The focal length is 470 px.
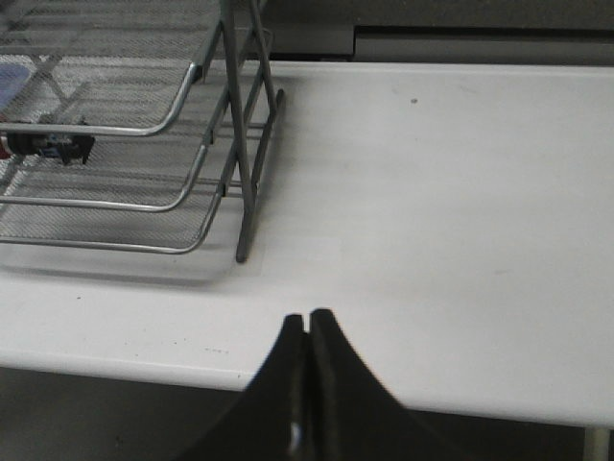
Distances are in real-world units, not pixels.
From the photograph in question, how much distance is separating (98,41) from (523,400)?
1.561ft

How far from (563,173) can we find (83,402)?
3.667 feet

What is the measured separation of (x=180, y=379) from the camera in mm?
388

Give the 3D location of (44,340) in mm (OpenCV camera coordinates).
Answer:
(-224, 104, 411)

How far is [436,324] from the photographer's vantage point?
404 millimetres

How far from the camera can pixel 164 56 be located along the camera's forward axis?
1.320 feet

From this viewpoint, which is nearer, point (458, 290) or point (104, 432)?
point (458, 290)

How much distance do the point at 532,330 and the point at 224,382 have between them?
0.258 m

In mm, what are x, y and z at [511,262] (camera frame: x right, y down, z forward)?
(193, 40, 442)

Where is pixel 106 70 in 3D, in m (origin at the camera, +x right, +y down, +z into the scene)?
(-0.169, -0.128, 0.409)

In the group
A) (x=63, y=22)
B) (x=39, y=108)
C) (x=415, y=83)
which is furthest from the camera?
(x=415, y=83)

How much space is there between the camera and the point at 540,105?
1.959 ft

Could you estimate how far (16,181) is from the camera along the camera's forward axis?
1.742ft

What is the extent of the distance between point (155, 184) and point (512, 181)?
38.8 cm

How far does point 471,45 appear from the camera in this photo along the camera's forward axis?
646 millimetres

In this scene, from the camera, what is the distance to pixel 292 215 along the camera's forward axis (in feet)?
1.623

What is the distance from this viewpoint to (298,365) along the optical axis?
0.285 feet

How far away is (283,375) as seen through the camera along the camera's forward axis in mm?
83

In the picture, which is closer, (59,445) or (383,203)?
(383,203)

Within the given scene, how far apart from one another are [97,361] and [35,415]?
919mm

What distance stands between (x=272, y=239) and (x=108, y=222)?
6.86 inches

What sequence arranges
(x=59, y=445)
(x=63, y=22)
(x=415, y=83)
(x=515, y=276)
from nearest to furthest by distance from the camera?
(x=515, y=276)
(x=63, y=22)
(x=415, y=83)
(x=59, y=445)
